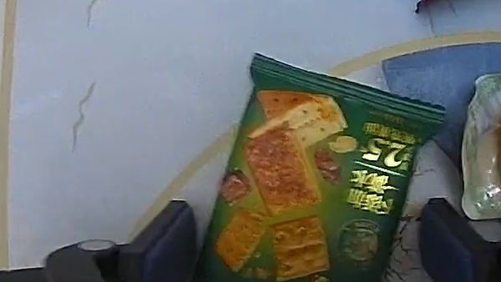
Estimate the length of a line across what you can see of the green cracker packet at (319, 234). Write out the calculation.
True size: about 4.7 cm
Edges: (215, 202), (389, 256)
Size in pixels = sqrt((389 - 215)^2 + (256 - 202)^2) = 182 px
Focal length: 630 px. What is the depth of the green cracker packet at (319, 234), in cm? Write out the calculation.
Distance from the camera = focal length * true size / size in pixels = 630 * 4.7 / 182 = 16.3 cm
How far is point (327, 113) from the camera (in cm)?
16.2
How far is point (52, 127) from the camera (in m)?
0.175
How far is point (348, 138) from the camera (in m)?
0.160
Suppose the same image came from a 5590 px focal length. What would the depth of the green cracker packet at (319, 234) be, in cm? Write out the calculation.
Distance from the camera = focal length * true size / size in pixels = 5590 * 4.7 / 182 = 144.4 cm
